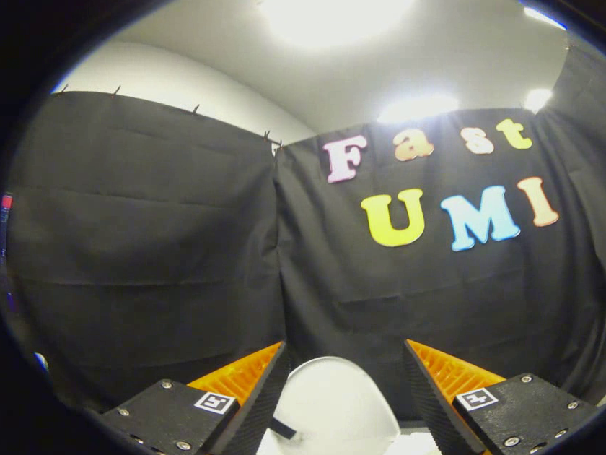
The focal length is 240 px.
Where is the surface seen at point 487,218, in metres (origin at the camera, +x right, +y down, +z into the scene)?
(0.881, -0.072, 0.897)

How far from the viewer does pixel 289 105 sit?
2345 millimetres

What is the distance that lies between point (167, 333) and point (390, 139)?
160.8 centimetres

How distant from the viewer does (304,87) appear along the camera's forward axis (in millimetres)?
2059

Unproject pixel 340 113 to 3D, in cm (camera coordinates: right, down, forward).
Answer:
(37.9, -158.5, 252.1)

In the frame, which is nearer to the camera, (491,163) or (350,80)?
(491,163)

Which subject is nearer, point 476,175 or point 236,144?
point 476,175

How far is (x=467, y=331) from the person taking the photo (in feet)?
2.652

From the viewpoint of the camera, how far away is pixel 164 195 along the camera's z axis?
2.960 ft

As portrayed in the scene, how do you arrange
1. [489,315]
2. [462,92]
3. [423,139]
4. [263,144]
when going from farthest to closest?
[462,92]
[263,144]
[423,139]
[489,315]

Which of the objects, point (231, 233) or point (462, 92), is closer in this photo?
point (231, 233)

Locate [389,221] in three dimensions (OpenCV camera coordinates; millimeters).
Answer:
(432, -40, 1128)

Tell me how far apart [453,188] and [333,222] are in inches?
26.27

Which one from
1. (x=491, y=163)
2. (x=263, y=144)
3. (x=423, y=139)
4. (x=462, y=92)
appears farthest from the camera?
(x=462, y=92)

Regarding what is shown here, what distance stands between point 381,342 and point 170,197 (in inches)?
49.30

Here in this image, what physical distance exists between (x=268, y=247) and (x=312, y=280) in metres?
0.309

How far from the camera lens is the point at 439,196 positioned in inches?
41.21

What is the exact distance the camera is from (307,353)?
3.569 feet

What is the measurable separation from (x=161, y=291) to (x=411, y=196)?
125.9 cm

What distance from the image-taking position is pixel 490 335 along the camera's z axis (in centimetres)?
73.8

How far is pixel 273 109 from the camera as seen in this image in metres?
2.154

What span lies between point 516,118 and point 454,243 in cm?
116.9

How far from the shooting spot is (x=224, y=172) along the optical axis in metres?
1.185
